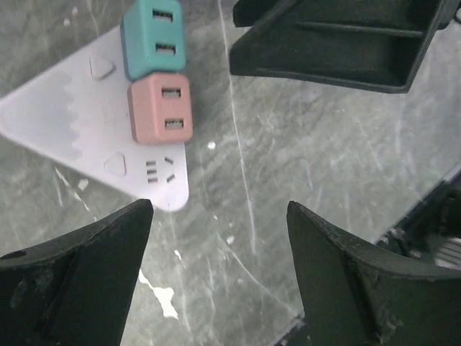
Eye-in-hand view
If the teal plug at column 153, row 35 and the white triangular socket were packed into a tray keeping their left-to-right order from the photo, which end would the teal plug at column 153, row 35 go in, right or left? right
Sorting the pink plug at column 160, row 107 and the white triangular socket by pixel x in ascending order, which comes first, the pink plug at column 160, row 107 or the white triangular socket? the white triangular socket
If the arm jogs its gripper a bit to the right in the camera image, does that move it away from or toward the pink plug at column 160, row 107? away from
